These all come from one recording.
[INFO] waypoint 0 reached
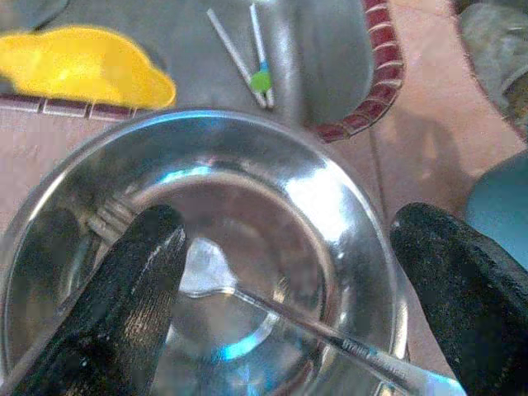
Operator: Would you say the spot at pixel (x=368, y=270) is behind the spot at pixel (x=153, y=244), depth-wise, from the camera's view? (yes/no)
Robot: yes
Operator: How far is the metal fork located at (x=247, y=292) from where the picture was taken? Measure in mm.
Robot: ~155 millimeters
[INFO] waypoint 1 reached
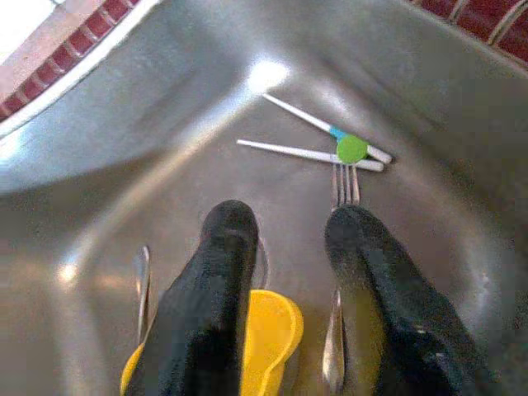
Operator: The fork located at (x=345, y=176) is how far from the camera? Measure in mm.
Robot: ~292 millimeters
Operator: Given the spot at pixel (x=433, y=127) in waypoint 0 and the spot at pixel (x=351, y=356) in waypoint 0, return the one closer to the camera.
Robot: the spot at pixel (x=351, y=356) in waypoint 0
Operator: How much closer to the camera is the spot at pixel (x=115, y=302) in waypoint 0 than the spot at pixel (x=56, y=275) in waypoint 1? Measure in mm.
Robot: 290 millimeters
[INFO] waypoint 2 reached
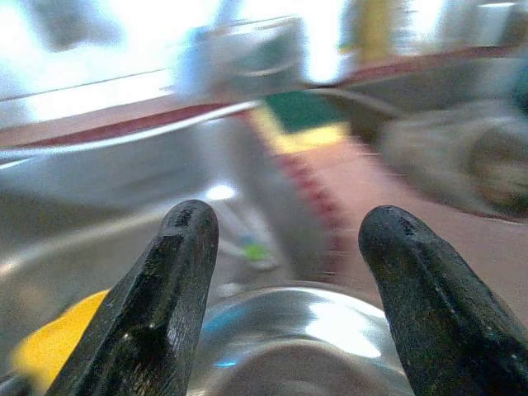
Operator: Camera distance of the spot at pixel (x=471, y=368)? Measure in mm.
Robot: ~58 millimeters
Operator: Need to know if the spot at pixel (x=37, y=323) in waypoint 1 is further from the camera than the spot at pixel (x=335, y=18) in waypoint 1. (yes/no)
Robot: yes
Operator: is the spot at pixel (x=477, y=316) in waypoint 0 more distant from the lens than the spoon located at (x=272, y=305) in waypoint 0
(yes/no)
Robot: no
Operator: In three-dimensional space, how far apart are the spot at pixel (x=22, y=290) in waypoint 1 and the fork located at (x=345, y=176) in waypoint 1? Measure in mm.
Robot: ~326 millimeters
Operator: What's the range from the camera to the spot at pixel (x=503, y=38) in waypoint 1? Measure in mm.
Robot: ~125 millimeters
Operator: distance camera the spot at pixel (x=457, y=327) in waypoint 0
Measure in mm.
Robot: ~73 millimeters
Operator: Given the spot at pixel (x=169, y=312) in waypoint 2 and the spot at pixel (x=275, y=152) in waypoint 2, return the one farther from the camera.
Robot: the spot at pixel (x=275, y=152) in waypoint 2
